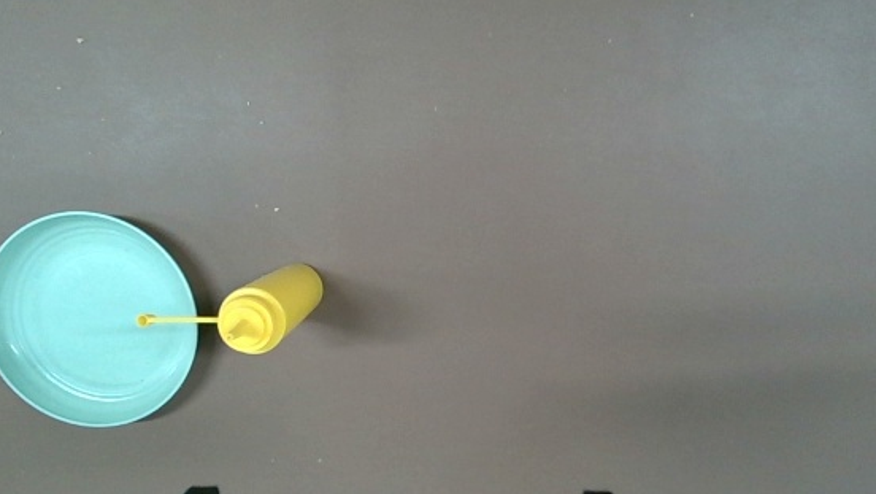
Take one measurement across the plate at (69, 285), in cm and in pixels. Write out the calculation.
True size ≈ 19.7 cm
Edge pixels: (88, 213), (88, 426)
Apparent size = 426 − 213 = 213 px
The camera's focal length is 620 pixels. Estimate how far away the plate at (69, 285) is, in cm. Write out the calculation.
Distance from the camera = focal length × true size / apparent size = 620 × 19.7 / 213 = 57.3 cm
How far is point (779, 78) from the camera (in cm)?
53.0
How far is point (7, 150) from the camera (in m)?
0.55
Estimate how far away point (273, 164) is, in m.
0.55
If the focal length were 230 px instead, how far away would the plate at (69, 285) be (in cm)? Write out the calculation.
Distance from the camera = focal length × true size / apparent size = 230 × 19.7 / 213 = 21.3 cm
